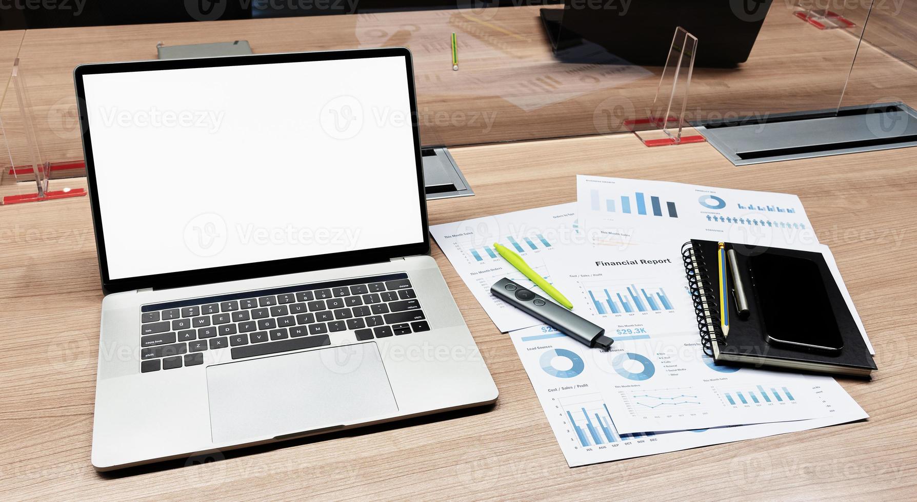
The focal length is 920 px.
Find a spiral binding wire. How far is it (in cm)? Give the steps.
Location: (700, 298)
Edge pixels: (689, 241), (713, 355)
Size in the image = √((713 − 689)² + (355 − 241)²) = 116 px
True size ≈ 11.6 cm
Depth = focal length × true size ÷ size in the image = 920 × 11.6 ÷ 116 = 92.0 cm
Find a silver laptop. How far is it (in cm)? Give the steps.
Location: (265, 254)
Edge pixels: (221, 60), (305, 452)
Size in the image = √((305 − 221)² + (452 − 60)²) = 401 px
True size ≈ 37.9 cm
Depth = focal length × true size ÷ size in the image = 920 × 37.9 ÷ 401 = 87.0 cm
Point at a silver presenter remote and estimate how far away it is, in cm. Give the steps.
Location: (552, 314)
Edge pixels: (494, 284), (611, 346)
Size in the image = √((611 − 494)² + (346 − 284)²) = 132 px
True size ≈ 12.6 cm
Depth = focal length × true size ÷ size in the image = 920 × 12.6 ÷ 132 = 87.8 cm
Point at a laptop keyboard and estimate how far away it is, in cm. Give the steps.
Location: (278, 320)
Edge pixels: (140, 339), (418, 303)
Size in the image = √((418 − 140)² + (339 − 303)²) = 280 px
True size ≈ 25.8 cm
Depth = focal length × true size ÷ size in the image = 920 × 25.8 ÷ 280 = 84.8 cm
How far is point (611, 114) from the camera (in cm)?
126.8
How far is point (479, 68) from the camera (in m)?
1.20
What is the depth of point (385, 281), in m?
0.90
